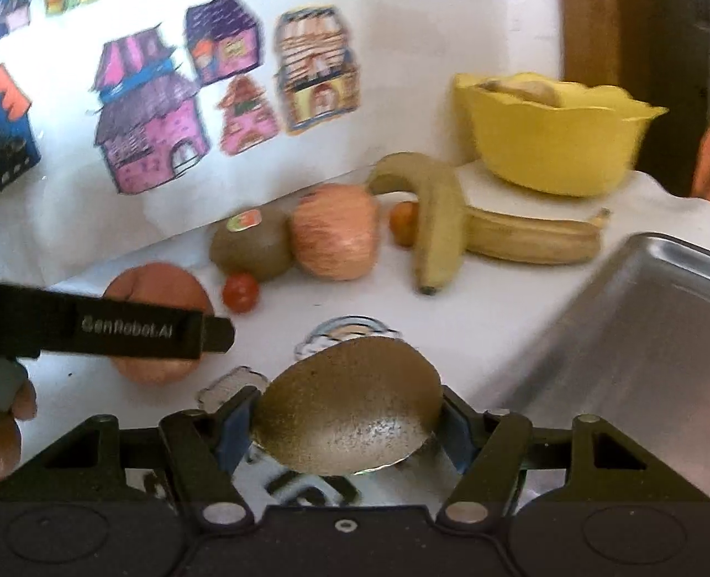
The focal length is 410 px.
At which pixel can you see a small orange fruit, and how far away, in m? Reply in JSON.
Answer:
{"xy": [405, 224], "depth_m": 0.294}

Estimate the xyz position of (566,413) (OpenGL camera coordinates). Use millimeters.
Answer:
(100, -58, -172)

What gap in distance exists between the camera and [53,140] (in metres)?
0.203

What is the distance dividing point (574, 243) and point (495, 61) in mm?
313

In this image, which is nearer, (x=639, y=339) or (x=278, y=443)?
(x=278, y=443)

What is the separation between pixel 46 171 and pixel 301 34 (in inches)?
8.46

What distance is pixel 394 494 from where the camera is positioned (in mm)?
151

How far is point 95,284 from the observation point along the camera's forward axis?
0.855 ft

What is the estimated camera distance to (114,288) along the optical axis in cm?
19.8

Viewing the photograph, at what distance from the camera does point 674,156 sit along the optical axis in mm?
515

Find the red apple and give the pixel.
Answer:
(157,295)

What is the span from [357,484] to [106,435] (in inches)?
4.42

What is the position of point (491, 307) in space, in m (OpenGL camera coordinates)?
(0.083, -0.011, -0.243)

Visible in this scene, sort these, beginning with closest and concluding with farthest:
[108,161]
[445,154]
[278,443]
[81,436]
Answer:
[81,436] → [278,443] → [108,161] → [445,154]

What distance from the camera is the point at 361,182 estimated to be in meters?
0.381

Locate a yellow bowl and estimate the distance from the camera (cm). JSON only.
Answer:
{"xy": [557, 135], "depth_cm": 29.8}

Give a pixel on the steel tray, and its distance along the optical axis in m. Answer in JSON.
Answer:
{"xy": [662, 356], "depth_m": 0.186}

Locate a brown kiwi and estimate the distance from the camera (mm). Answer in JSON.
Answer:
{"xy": [350, 409], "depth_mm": 110}

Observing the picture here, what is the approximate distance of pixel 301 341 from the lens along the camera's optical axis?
9.21 inches

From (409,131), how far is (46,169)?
33.0cm

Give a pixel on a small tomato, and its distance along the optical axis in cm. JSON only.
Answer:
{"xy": [241, 293], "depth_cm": 25.2}

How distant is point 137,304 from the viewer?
120mm
